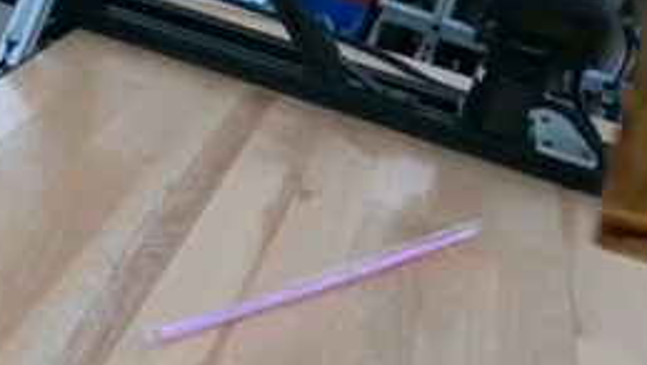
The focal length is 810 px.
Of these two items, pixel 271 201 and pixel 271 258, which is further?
pixel 271 201

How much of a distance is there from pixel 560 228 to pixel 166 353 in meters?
0.341

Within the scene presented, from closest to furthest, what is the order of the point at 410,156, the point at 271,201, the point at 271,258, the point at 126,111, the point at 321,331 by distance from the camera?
the point at 321,331 → the point at 271,258 → the point at 271,201 → the point at 126,111 → the point at 410,156

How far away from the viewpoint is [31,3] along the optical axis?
0.606 meters

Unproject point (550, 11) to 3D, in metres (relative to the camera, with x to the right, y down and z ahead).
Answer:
(0.158, -0.119, 0.624)

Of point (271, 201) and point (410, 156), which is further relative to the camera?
point (410, 156)

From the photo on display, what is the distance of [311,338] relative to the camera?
416 mm

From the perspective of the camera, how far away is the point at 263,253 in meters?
0.473

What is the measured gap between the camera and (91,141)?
0.528 metres

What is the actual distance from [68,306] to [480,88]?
404 millimetres

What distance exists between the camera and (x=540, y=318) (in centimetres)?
49.7

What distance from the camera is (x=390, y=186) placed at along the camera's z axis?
590 millimetres

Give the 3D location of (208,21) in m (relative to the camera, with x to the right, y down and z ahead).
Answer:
(-0.101, -0.138, 0.713)

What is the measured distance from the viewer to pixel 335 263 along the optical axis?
48.4cm

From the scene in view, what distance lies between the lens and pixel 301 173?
22.50 inches

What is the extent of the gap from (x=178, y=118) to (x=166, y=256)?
0.174 m

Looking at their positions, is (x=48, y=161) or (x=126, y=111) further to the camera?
(x=126, y=111)

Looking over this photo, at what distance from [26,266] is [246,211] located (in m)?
0.152

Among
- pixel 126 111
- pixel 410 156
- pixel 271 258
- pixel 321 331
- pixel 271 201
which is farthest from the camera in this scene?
pixel 410 156

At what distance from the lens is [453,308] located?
48.0cm

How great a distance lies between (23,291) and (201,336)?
9.1 centimetres

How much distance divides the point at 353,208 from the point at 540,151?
19.5cm

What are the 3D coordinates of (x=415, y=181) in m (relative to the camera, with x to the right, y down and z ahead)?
(0.065, 0.001, 0.609)
